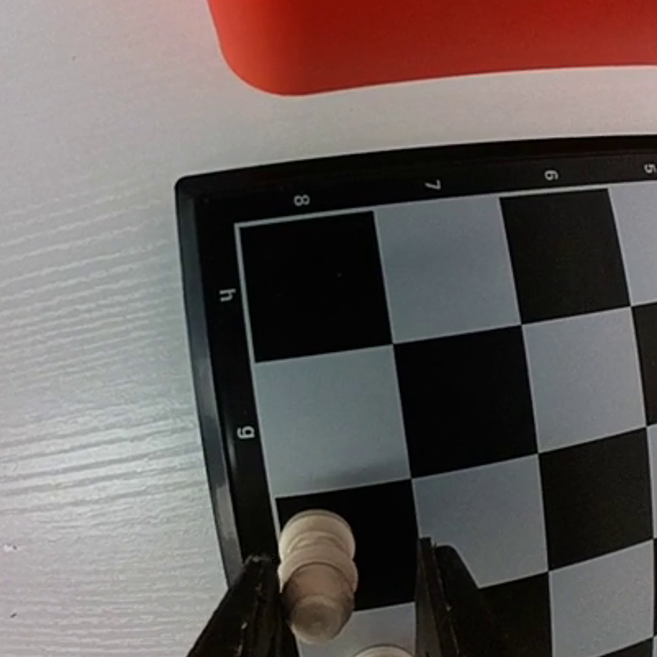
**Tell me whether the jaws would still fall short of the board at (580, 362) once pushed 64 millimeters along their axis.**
Nope.

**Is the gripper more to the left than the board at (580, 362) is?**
Yep.

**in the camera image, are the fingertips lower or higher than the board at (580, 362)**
Lower.

